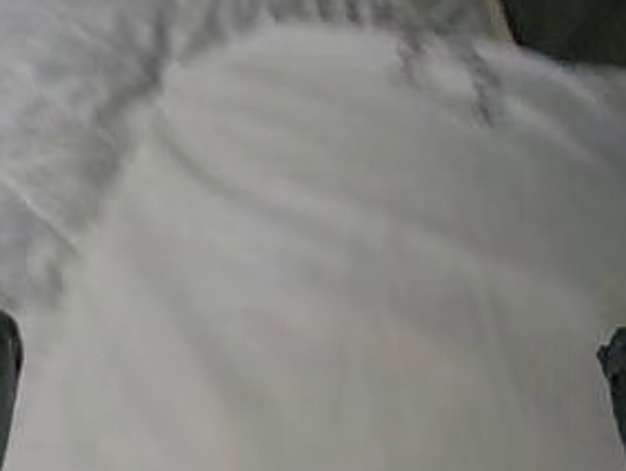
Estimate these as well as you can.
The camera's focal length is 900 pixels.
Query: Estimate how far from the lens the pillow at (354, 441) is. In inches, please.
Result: That's 11.5in.
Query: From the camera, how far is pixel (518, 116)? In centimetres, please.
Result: Looks like 46.9cm.
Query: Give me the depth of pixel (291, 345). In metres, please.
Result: It's roughly 0.326m from the lens.
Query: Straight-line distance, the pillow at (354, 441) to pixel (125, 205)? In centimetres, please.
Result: About 21.7cm apart.
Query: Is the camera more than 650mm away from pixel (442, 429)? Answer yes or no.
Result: No.
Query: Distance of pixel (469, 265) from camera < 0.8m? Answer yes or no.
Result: Yes.
